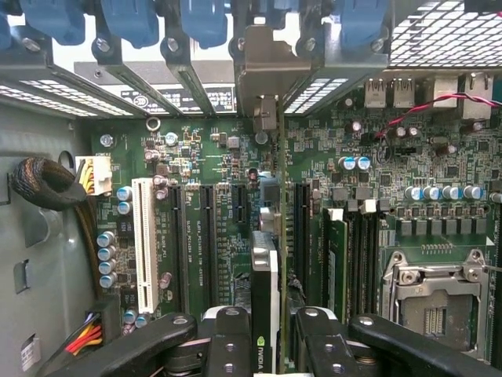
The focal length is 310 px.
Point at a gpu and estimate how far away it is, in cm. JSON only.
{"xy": [264, 275], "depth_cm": 13.0}
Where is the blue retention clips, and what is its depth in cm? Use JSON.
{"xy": [129, 23], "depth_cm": 7.9}
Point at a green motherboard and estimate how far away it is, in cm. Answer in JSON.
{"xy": [439, 157], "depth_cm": 20.6}
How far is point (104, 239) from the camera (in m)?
0.199
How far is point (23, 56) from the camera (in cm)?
9.0
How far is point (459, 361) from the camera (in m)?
0.077
